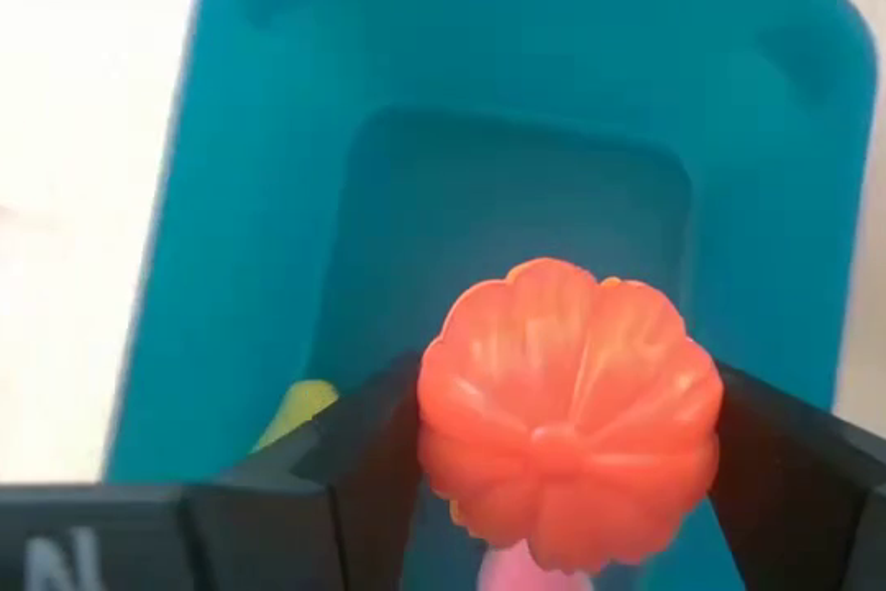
<question>Need the vertical delta between the gripper's pointing axis and the orange pumpkin in end-effector coordinates.</question>
<answer>You need 1.3 cm up.</answer>
<question>Is the shallow teal-blue plastic container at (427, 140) further left than the gripper is?</question>
<answer>Yes.</answer>
<question>To aim straight at the shallow teal-blue plastic container, how far up or down in the gripper's frame should the gripper travel?</question>
<answer>4.2 cm up.</answer>
<question>How far is the orange pumpkin laterally from where the fingertips are?</question>
<answer>Probably 0.2 cm right.</answer>
